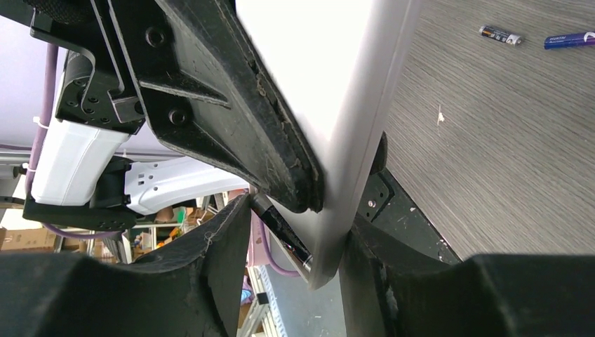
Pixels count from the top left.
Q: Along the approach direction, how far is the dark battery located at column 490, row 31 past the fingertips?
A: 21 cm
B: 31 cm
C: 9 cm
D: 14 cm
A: A
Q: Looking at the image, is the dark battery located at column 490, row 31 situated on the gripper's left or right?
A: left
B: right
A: B
